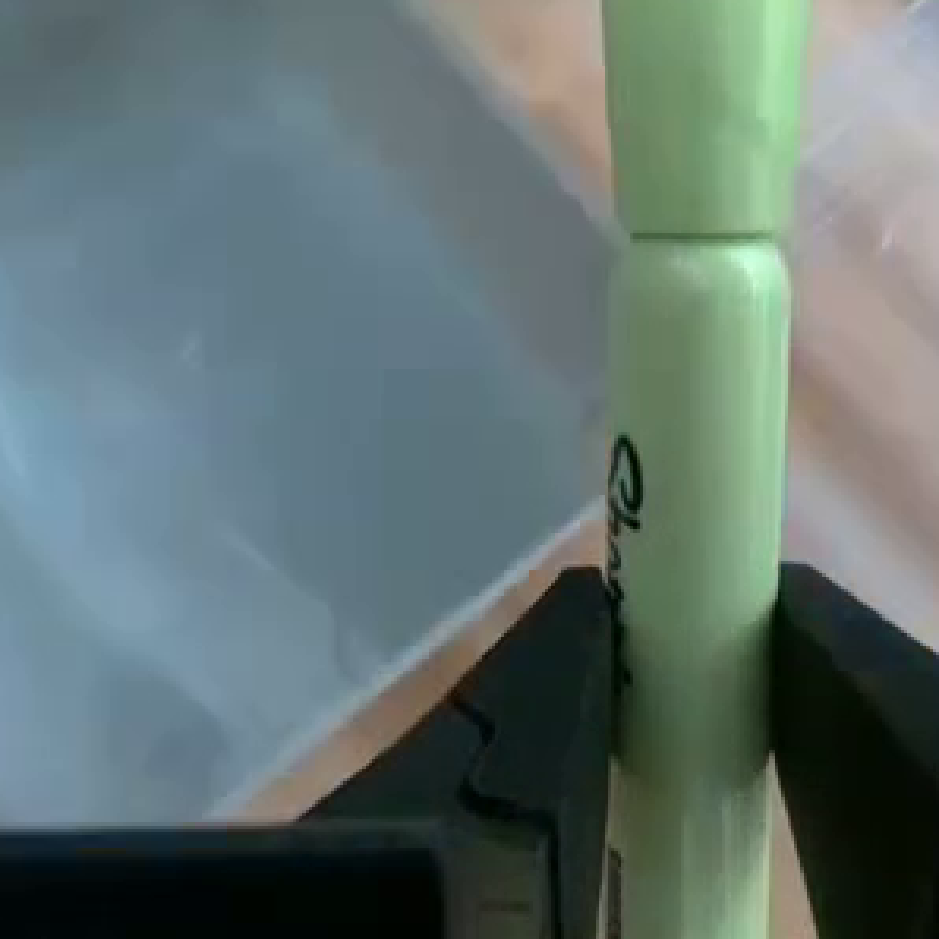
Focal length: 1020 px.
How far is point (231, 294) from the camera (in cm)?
25.0
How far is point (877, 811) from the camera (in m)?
0.072
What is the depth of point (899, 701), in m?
0.073
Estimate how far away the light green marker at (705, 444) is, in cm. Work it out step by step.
Physical size ≈ 1.4 cm
Edges: (612, 444), (783, 444)
Size in pixels = 783 - 612 = 171 px
Depth = focal length × physical size / size in pixels = 1020 × 1.4 / 171 = 8.4 cm
